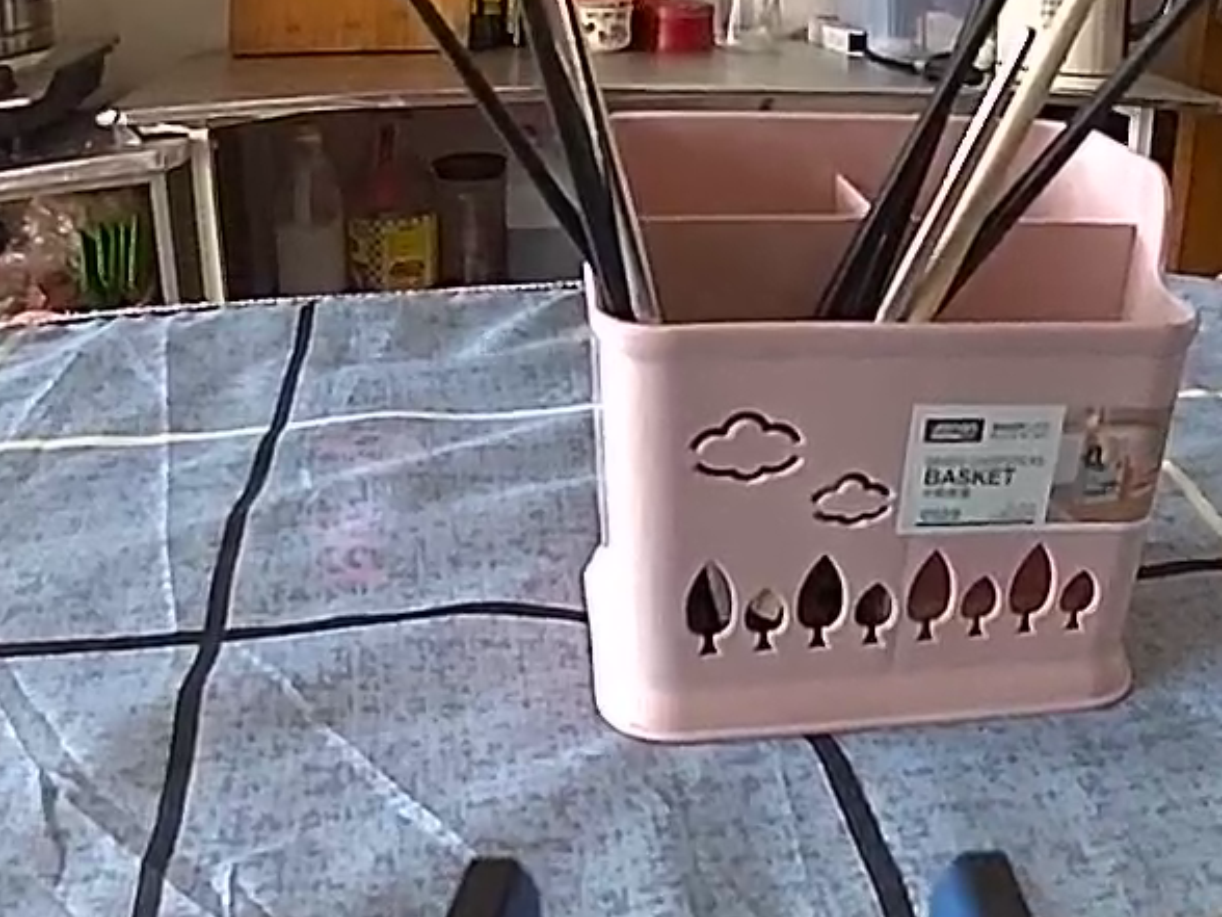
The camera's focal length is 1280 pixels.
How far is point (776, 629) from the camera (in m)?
0.320
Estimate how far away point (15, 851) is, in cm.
26.6
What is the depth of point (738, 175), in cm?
34.8
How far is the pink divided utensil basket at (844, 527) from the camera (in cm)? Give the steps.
Actual size ≈ 14.0 cm
Edges: (596, 425), (1168, 429)
Size in the image = √((1168 − 596)² + (429 − 425)²) = 572 px
Depth = focal length × actual size ÷ size in the image = 1280 × 14.0 ÷ 572 = 31.3 cm
